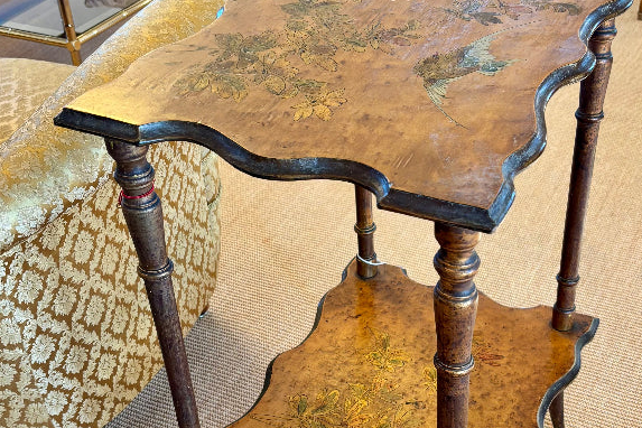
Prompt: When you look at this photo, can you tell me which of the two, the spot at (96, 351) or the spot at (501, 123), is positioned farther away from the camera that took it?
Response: the spot at (96, 351)

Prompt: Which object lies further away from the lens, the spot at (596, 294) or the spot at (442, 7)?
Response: the spot at (596, 294)

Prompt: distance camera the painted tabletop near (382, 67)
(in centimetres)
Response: about 159 cm

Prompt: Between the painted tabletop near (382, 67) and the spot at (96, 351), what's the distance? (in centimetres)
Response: about 68 cm

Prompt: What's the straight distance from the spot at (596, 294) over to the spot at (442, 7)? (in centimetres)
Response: about 83 cm

